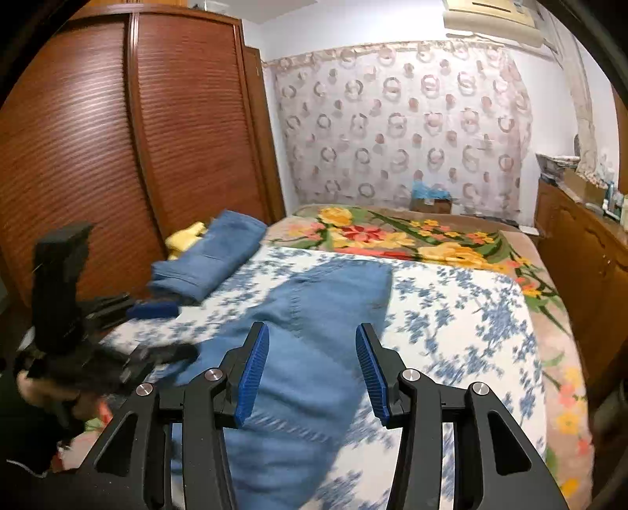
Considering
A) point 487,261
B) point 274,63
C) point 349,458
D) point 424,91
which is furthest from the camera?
point 274,63

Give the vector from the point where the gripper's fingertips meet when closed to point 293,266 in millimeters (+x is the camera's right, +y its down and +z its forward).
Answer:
(-35, -42, 331)

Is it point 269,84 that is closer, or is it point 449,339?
point 449,339

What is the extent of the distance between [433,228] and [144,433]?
1.29 metres

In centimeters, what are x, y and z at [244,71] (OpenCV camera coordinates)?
(-37.6, -110.5, 100.6)

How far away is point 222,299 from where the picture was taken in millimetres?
401

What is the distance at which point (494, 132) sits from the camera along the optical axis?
122.9 cm

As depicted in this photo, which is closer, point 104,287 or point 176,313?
point 176,313

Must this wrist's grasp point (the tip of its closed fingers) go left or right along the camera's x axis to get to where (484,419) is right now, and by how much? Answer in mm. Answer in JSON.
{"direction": "right", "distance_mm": 53}

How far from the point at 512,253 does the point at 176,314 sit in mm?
1208

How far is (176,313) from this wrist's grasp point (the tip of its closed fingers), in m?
0.18

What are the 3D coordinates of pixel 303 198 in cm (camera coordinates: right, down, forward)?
(-8.2, -68.0, 230.4)

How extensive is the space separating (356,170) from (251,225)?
1656 mm

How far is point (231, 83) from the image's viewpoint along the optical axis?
973mm

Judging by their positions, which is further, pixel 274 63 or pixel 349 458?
pixel 274 63

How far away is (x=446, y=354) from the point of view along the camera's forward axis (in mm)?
246

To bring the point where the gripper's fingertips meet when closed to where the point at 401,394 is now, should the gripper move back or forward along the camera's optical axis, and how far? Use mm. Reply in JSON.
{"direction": "back", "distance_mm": 57}

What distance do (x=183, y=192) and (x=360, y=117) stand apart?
59.13 inches

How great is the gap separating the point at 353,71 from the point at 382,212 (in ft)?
4.15

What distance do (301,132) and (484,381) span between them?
7.304 feet

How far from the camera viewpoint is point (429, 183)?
1.70 metres

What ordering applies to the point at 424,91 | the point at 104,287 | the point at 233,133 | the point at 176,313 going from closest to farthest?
the point at 176,313 → the point at 104,287 → the point at 233,133 → the point at 424,91

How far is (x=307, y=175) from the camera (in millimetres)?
2161

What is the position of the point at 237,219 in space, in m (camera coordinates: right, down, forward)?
(-0.171, -0.114, 0.542)

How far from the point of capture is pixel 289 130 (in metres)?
1.99

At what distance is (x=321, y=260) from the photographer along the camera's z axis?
0.46 metres

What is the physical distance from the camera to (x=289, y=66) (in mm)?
1644
